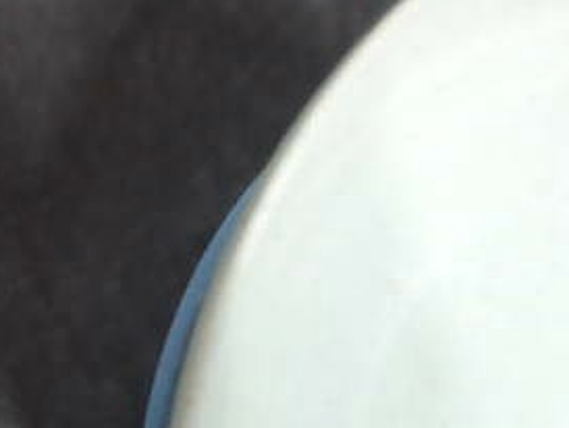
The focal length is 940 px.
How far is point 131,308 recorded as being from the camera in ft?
0.634

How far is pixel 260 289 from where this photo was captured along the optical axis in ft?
0.431

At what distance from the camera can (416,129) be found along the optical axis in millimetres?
146

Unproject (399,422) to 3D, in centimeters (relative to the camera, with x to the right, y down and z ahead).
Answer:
(1.8, 3.2, 14.6)

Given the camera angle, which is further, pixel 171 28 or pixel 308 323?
pixel 171 28

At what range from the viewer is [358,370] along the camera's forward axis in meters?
0.145

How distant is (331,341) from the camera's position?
5.57 inches

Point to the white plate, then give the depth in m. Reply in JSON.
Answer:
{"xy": [528, 377], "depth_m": 0.156}

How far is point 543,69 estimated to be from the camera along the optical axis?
0.521ft

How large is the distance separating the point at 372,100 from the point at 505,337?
0.045 metres

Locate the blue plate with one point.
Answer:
[175,354]

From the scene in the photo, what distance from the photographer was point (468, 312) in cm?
15.3

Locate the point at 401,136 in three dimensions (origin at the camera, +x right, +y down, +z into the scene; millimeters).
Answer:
(17, -11, 145)

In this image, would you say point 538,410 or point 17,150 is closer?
point 538,410

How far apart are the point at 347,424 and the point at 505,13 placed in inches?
2.59

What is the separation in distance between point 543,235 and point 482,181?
1.5cm

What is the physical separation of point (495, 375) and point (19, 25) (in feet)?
0.380

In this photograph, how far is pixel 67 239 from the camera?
0.622 feet

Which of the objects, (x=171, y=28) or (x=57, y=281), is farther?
(x=171, y=28)
